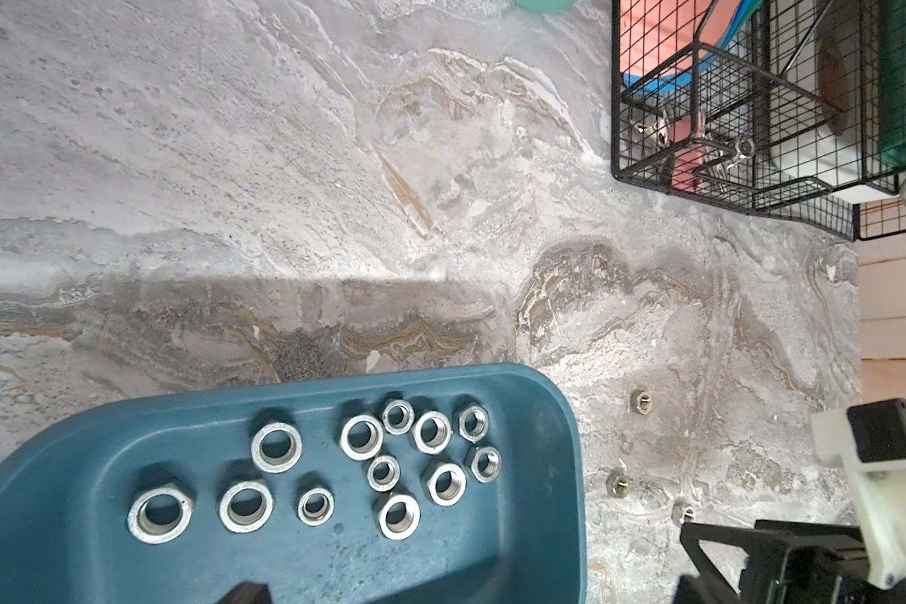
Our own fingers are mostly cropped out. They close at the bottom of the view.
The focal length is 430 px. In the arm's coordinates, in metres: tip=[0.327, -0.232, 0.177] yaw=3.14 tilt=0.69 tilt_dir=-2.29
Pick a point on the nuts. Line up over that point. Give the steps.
Nuts: at (138, 524)
Where the gripper would land: (335, 458)
Error right in the image ~ -0.086 m
Error up in the image ~ -0.017 m
Image right, in the arm's axes = (cos(yaw), sin(yaw)) = (cos(3.14), sin(3.14)) = (-1.000, 0.002)
Image up, in the arm's axes = (-sin(yaw), cos(yaw)) = (-0.002, -1.000)
Move = error right * image right + error up * image up = -0.086 * (-1.000, 0.002) + (-0.017) * (-0.002, -1.000) = (0.086, 0.017) m
Goal = tip + move = (0.327, -0.232) + (0.086, 0.017) = (0.413, -0.215) m
Length of the move = sqrt(0.086**2 + 0.017**2) = 0.088 m
Lined up to begin with (within 0.02 m)? 0.088 >= 0.02, so no
